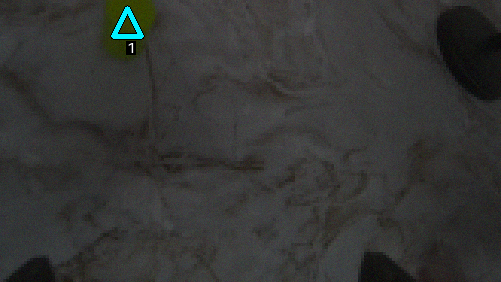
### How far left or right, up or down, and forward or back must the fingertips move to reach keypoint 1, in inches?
Left 1.8 inches / up 1.7 inches / forward 4.8 inches.

